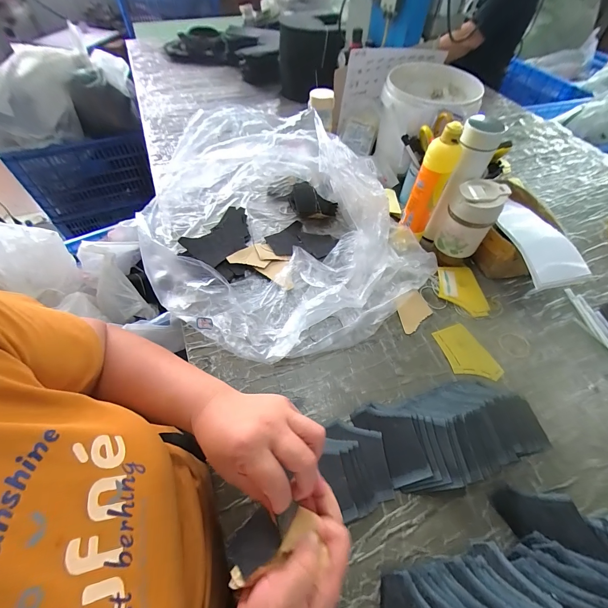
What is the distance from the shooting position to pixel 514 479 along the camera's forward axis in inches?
15.31

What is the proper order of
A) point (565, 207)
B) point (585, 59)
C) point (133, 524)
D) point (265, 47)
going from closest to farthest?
point (133, 524) < point (565, 207) < point (265, 47) < point (585, 59)

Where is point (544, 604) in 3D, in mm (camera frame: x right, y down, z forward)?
(227, 283, 279)

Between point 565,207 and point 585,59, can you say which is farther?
point 585,59

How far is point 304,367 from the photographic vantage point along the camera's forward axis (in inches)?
18.40

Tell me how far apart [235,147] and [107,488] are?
546mm

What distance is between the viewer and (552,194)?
0.745 m

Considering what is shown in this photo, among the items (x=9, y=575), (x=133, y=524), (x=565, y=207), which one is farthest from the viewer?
(x=565, y=207)

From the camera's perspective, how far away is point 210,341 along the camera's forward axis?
0.480 m

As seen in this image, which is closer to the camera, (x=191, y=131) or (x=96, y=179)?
(x=191, y=131)

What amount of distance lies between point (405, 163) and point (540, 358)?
46.8 centimetres

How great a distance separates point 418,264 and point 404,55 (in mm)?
588

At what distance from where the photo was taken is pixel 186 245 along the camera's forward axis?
1.844 feet

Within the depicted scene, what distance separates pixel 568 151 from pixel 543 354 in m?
0.729

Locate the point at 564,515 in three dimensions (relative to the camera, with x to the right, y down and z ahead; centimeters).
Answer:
(28.9, 23.5, 32.8)

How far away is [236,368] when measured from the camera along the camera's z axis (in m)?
0.466

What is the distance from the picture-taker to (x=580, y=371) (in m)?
0.482

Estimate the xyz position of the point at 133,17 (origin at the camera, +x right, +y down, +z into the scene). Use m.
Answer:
(-0.885, -1.483, 1.534)

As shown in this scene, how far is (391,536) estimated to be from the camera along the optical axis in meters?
0.346

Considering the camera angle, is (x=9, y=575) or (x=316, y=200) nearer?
(x=9, y=575)

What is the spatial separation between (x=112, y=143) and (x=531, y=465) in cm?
152.7

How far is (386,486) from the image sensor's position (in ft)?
1.220

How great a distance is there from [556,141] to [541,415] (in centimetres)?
87.9
